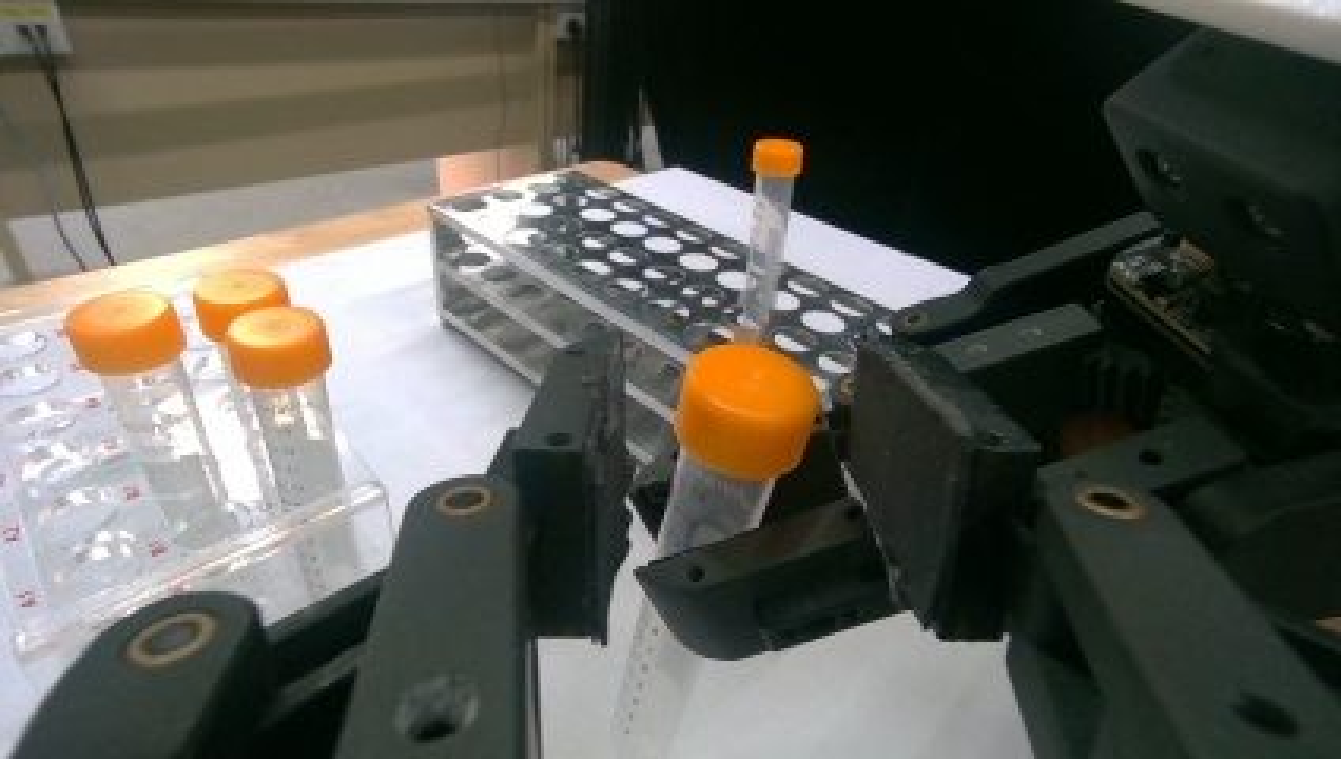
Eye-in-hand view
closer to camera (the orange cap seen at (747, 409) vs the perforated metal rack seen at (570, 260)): the orange cap
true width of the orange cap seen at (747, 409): 19 millimetres
